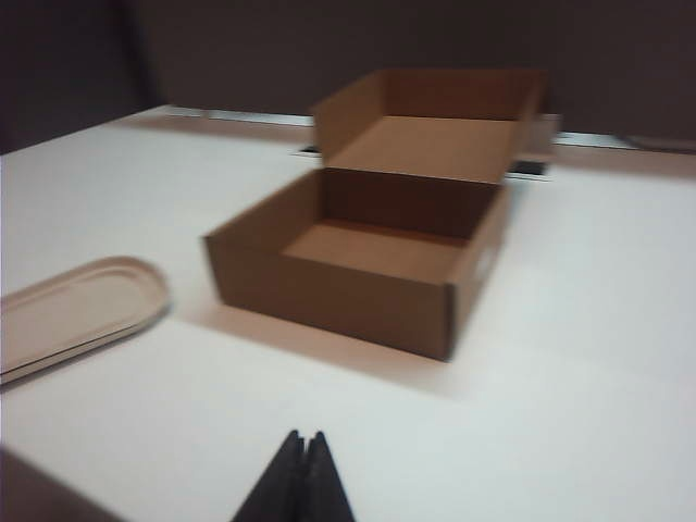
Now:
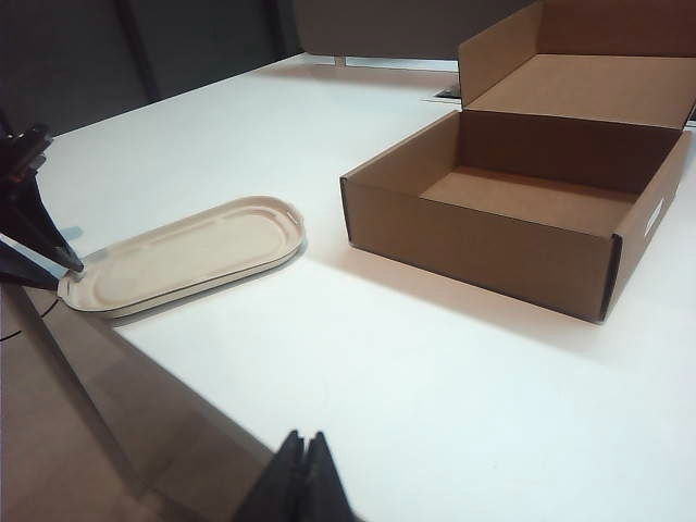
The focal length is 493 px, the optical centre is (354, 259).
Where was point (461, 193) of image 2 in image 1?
[325, 244]
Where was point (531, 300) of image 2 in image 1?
[388, 344]
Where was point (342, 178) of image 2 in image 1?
[204, 238]
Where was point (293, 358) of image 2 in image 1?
[158, 428]
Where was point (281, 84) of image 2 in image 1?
[143, 135]
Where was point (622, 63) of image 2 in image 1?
[456, 126]
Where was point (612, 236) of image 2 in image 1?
[444, 285]
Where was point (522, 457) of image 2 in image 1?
[382, 495]
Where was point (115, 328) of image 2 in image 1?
out of view
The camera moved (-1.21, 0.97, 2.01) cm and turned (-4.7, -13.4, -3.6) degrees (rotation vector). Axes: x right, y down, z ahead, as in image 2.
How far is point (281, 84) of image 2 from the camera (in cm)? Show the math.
Match in image 1: (143, 135)
Lens distortion: small
Without the rotation = (143, 135) rotated by (4.7, 13.4, 3.6) degrees = (275, 92)
Shift in y = 92 - 84 = 8 px, too small to triangulate
Depth ≈ 93.3 cm
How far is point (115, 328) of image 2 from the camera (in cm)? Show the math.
Match in image 1: out of view, so can't triangulate
Depth ≈ 36.3 cm
